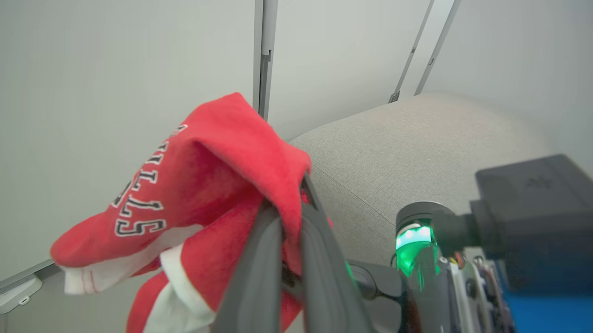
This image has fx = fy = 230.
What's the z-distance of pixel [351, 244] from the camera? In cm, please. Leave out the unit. 45.7
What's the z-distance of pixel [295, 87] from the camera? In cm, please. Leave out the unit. 84.5
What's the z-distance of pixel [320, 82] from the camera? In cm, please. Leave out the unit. 92.0
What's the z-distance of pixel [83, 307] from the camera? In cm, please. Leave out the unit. 51.3
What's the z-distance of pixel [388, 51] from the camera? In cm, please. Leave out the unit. 114.8
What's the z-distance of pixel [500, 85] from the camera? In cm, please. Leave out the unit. 104.7
